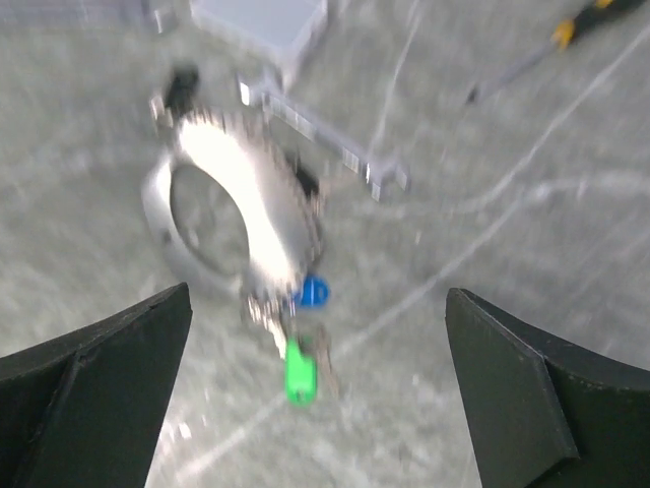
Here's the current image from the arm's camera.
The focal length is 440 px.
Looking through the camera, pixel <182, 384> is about 330 mm away.
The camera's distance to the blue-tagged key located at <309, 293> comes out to 340 mm.
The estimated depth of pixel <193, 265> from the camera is 350 mm.
